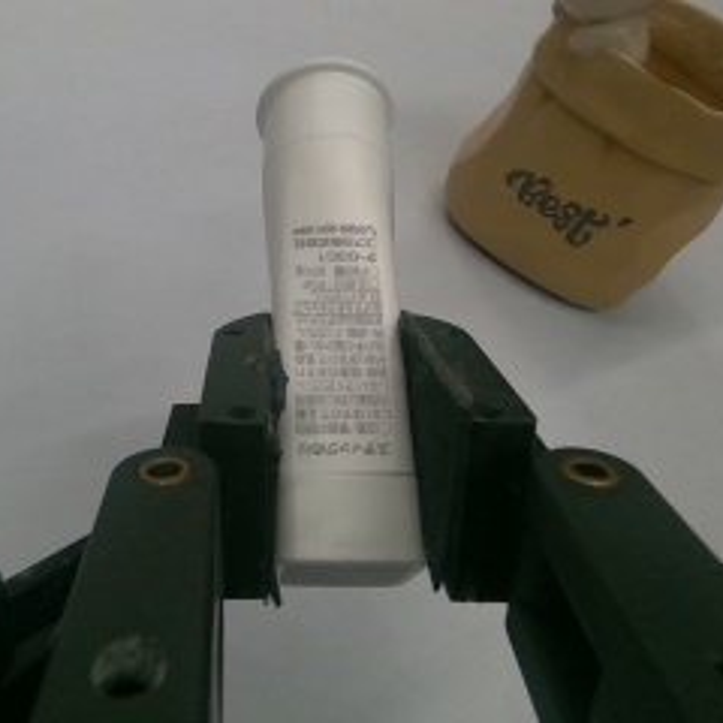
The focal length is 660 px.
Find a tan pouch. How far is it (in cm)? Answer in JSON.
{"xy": [597, 170], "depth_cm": 19.3}
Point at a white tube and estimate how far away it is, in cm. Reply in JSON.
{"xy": [335, 338], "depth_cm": 9.0}
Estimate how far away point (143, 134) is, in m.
0.242
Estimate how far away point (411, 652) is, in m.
0.147
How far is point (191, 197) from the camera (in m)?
0.226
